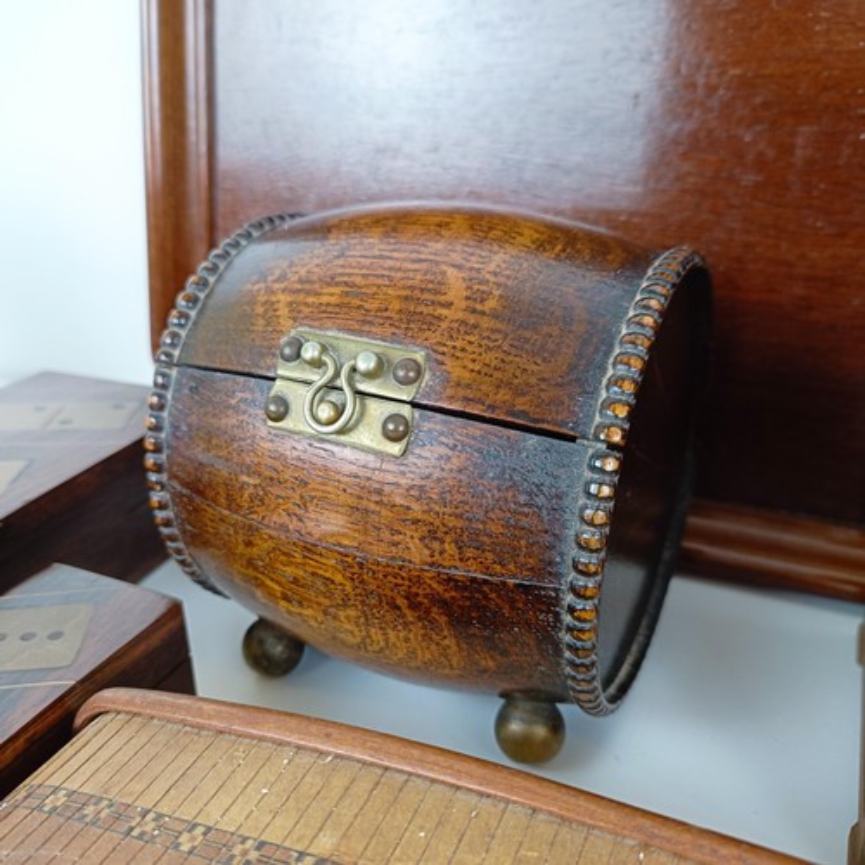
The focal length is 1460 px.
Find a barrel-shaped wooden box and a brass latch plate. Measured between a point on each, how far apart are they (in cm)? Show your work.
Barrel-shaped wooden box: pixel (436, 440), depth ≈ 35.6 cm
Brass latch plate: pixel (346, 390), depth ≈ 36.1 cm
Offset in the image plane ≈ 2.5 cm
Depth offset = 36.1 − 35.6 = 0.5 cm
Distance = √(offset in the image plane² + depth offset²) = √(2.5² + 0.5²) = 2.5 cm
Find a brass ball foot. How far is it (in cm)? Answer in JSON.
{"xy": [530, 729], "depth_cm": 40.2}
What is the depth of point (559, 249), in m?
0.379
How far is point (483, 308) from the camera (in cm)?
36.4
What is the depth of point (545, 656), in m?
0.365
